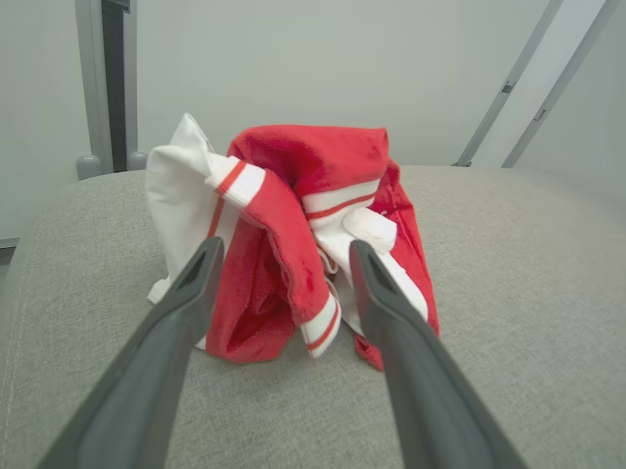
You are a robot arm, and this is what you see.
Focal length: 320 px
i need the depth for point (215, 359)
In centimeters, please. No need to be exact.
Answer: Its depth is about 17 cm.
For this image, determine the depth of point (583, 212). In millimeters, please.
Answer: Around 529 mm.
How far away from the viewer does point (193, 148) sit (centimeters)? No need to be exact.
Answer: Around 13 cm.
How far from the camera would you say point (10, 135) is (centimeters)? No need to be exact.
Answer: Maybe 43 cm.
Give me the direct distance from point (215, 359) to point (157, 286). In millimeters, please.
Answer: About 62 mm.
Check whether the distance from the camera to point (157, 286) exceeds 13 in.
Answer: no
